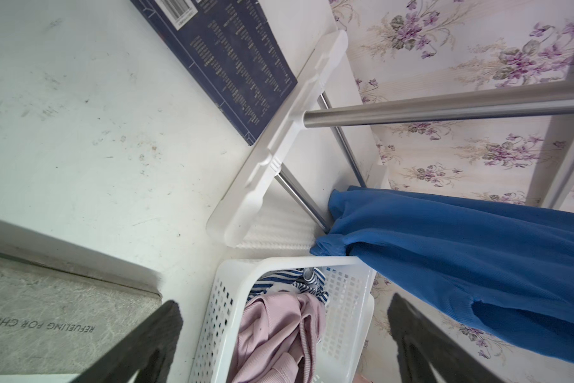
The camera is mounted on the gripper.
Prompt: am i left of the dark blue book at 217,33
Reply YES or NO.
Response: NO

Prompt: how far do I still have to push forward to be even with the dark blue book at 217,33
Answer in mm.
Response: about 239 mm

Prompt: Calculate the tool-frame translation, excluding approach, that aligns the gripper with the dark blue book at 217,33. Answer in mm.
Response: left: 81 mm, up: 126 mm

